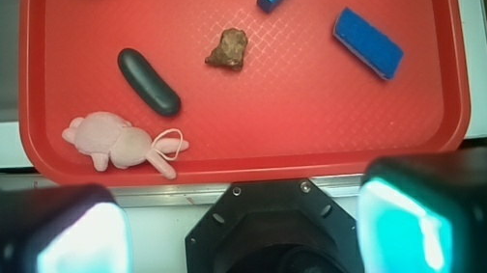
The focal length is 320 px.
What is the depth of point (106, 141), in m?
0.27
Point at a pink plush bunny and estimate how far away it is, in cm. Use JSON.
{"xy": [102, 136], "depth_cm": 27.4}
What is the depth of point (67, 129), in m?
0.29
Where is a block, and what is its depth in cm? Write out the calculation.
Location: (373, 48)
Endpoints: (338, 18), (397, 68)
Size in the image = √((397 − 338)² + (68 − 18)²) = 77 px
True size ≈ 7.4 cm
Distance = focal length × true size ÷ size in the image = 320 × 7.4 ÷ 77 = 30.8 cm
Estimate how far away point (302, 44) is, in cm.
31.2
